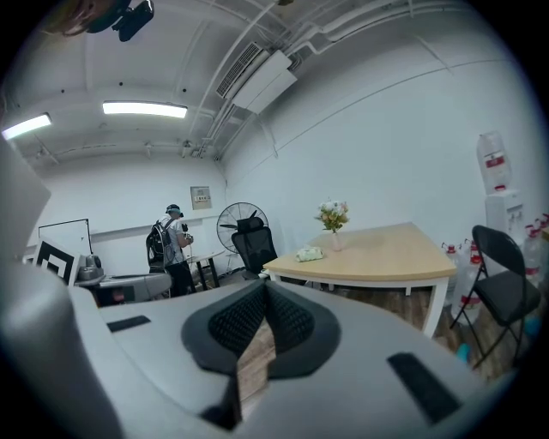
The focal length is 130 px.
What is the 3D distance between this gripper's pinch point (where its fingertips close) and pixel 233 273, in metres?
3.19

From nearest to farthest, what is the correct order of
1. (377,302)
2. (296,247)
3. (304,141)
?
(377,302) < (304,141) < (296,247)

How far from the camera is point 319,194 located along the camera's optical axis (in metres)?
1.55

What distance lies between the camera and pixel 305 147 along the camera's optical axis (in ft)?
5.16

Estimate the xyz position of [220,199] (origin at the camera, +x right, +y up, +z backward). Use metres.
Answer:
(-1.222, 0.506, -3.114)

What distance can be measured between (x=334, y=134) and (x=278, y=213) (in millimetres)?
1387

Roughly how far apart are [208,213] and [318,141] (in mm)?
2640

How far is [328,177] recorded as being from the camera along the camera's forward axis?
143.3 centimetres

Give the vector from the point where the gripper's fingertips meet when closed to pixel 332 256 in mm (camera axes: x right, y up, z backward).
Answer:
(397, -177, -626)

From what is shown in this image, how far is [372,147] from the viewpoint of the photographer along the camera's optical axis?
101.5cm

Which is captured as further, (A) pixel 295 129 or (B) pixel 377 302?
(A) pixel 295 129

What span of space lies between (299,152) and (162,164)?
2875mm

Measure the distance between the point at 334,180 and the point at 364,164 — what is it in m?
0.39

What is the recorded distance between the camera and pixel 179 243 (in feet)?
4.40

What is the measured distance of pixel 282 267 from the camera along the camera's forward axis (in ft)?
2.58

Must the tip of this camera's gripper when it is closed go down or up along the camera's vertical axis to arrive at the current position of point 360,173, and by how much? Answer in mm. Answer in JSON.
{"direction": "up", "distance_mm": 538}

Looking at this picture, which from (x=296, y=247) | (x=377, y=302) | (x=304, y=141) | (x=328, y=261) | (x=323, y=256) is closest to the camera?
(x=328, y=261)

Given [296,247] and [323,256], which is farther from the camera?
[296,247]

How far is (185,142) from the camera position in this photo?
2022mm

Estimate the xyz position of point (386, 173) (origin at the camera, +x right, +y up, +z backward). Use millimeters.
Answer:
(1151, 450, -973)

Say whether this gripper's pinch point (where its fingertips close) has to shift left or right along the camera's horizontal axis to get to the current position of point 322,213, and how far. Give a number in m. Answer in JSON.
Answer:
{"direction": "right", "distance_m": 0.355}

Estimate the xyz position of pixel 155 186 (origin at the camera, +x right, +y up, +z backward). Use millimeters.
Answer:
(-2363, 692, -2160)

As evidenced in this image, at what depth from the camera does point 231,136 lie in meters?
2.65

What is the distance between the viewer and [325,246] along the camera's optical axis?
98.4 cm

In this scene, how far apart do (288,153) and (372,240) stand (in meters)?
1.59

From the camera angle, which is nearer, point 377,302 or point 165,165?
point 377,302

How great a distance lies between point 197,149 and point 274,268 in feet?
10.32
